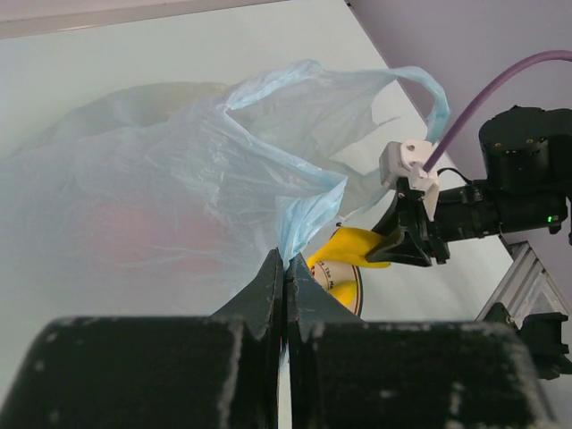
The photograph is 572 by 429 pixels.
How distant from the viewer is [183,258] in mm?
382

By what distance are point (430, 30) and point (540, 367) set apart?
650mm

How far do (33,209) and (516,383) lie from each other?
425 millimetres

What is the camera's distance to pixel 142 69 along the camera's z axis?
0.479 metres

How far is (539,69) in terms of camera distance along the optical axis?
0.627 metres

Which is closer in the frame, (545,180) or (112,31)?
(545,180)

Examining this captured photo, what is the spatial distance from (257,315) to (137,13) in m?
0.566

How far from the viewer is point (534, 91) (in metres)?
0.645

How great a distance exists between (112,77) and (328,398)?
1.714 feet

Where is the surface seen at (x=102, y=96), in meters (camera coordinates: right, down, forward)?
(-0.236, -0.148, 0.440)

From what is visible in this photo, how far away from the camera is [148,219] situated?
14.77 inches

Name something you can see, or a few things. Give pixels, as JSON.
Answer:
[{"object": "plastic bag", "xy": [161, 179]}]

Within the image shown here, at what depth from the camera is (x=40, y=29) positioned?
433 mm

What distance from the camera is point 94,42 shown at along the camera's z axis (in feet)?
1.511

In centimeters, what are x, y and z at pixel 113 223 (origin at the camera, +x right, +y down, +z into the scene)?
(-18.4, 1.2, 36.4)

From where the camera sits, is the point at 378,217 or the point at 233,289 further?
the point at 378,217

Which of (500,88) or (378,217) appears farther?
(500,88)

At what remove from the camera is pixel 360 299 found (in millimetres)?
510
